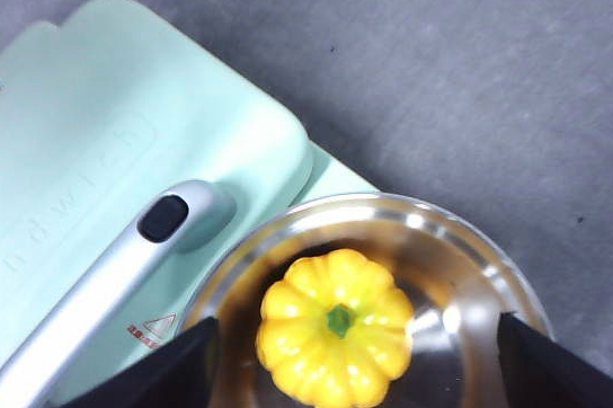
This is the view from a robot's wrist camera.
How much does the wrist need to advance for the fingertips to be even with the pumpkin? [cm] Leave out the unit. 9.8
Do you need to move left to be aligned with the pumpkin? Yes
